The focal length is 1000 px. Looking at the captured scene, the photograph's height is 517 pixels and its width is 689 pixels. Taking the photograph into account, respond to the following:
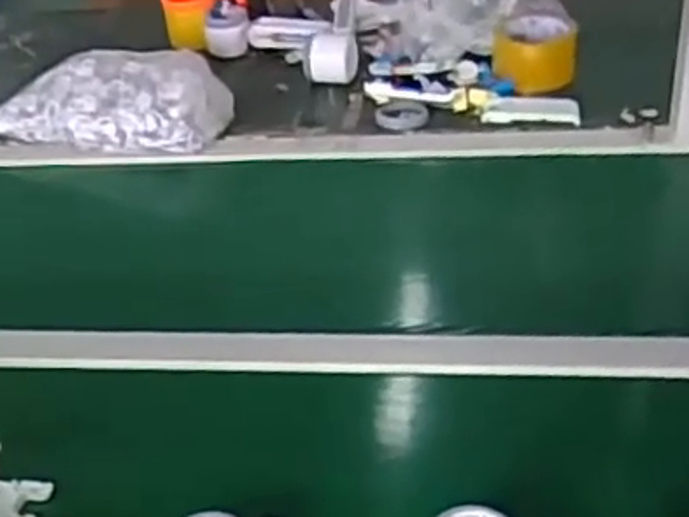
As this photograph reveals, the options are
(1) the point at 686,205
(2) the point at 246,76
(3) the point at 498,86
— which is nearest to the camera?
(1) the point at 686,205

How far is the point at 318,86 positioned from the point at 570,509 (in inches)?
24.48

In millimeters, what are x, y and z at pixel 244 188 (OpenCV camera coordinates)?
(-116, -82, 1164)

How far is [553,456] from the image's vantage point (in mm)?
973

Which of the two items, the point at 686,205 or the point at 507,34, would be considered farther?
the point at 507,34

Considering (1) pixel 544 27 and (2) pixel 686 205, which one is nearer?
(2) pixel 686 205

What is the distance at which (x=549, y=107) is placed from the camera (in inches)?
45.36

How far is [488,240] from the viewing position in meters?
1.16

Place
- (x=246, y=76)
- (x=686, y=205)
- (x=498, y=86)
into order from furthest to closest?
(x=246, y=76), (x=498, y=86), (x=686, y=205)

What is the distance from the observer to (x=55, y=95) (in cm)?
121.7

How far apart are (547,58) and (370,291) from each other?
0.36 meters

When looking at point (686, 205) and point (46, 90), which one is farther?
point (46, 90)

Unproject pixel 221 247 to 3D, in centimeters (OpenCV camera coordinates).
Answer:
(-14.4, -1.2, 117.4)

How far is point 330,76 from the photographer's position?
128.0 centimetres

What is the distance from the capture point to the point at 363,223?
46.02 inches

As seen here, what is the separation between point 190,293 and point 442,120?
35.8cm

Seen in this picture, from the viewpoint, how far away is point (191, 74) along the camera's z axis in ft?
3.87

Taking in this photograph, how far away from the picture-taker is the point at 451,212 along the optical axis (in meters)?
1.16

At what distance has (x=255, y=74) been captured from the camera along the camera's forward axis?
1.35m

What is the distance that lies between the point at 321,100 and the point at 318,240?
0.20 meters

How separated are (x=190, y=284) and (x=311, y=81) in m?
0.31

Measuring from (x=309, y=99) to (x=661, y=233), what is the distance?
454 mm

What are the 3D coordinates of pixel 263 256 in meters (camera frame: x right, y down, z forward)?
(-0.095, -0.002, 1.174)
